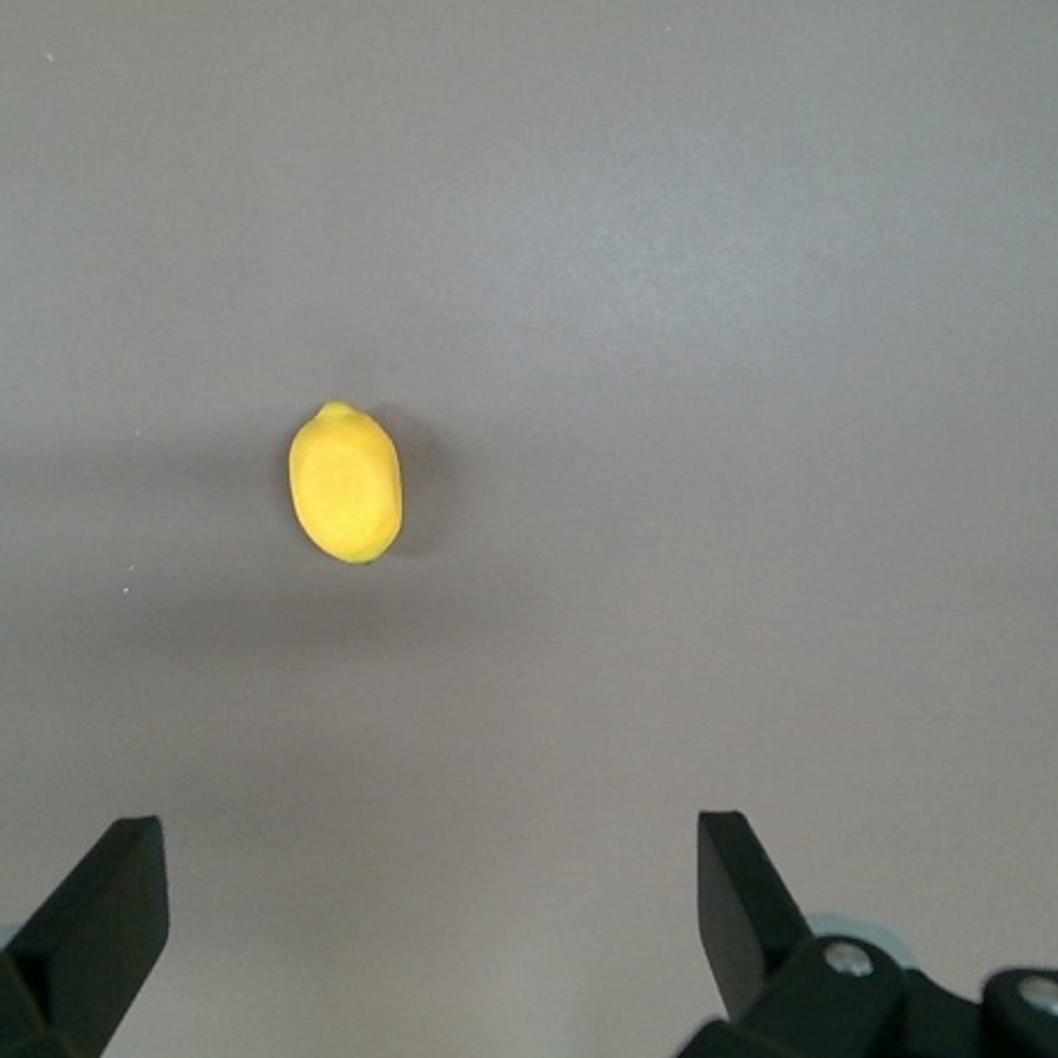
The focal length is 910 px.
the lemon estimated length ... 87 mm.
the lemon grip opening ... 60 mm.
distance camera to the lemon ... 487 mm.
